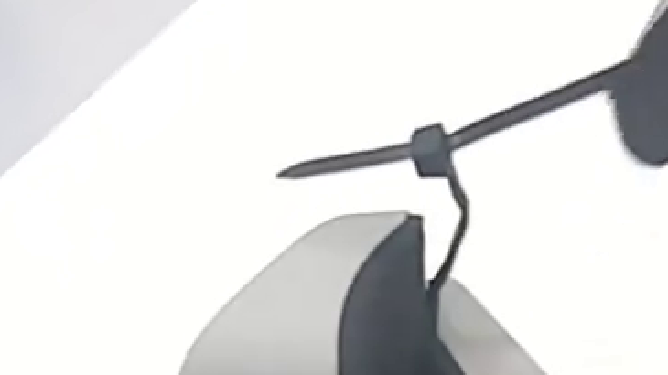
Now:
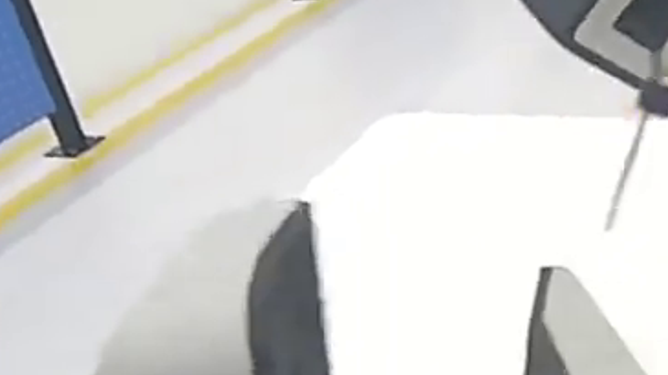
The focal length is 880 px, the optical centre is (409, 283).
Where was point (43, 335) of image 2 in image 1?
out of view
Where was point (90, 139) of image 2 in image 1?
out of view
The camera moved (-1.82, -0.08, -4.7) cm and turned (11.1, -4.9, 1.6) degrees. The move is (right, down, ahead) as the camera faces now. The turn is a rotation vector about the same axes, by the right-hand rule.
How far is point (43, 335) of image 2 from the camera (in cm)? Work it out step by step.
In image 1: out of view, so can't triangulate
Depth by eye ≈ 178.5 cm
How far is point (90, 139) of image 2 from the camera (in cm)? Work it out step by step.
In image 1: out of view, so can't triangulate
Depth by eye ≈ 254.6 cm
